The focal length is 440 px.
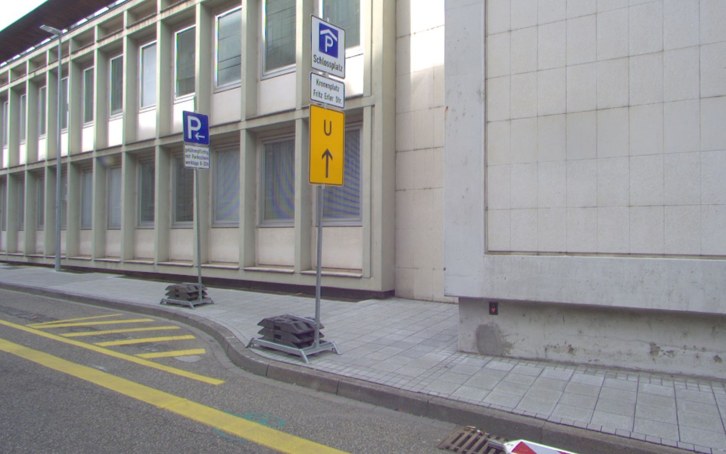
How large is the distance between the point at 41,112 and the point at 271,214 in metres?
14.5

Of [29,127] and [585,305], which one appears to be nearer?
[585,305]

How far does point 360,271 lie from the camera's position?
984cm

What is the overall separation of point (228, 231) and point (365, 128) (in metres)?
5.24

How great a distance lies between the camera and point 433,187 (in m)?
9.03

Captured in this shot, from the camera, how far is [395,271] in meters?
9.45

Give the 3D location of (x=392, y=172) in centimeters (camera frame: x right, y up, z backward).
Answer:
(63, 112, -941)

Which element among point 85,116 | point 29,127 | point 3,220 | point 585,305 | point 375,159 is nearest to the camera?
point 585,305

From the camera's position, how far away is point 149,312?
9065 millimetres

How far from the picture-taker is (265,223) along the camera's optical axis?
1154 cm

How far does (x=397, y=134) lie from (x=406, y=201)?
1.41 metres

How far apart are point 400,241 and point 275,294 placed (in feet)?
10.5

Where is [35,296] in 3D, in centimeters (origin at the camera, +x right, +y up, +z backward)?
(-809, -165, -1130)

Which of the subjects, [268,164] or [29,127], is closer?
[268,164]

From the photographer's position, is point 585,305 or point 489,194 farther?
point 489,194

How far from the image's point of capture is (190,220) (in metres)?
14.6

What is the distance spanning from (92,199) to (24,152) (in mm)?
6550

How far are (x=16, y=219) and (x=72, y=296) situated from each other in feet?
42.8

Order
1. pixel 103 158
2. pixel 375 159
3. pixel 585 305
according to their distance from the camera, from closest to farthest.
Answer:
pixel 585 305 → pixel 375 159 → pixel 103 158

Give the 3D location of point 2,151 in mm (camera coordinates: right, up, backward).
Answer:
(-17179, 3474, -21841)

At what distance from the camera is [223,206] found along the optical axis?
1271 cm

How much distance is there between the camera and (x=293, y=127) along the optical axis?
36.3 feet

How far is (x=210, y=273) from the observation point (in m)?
12.3
